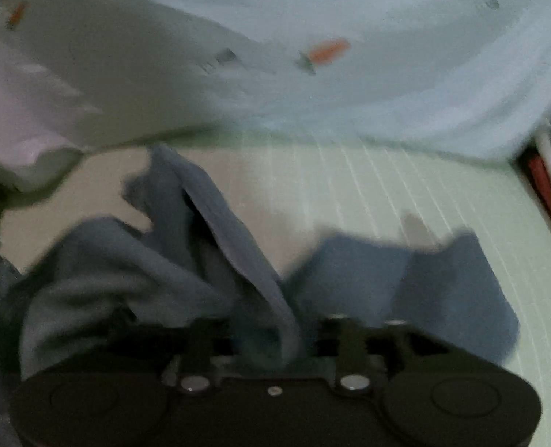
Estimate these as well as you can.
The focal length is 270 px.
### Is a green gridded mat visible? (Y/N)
Y

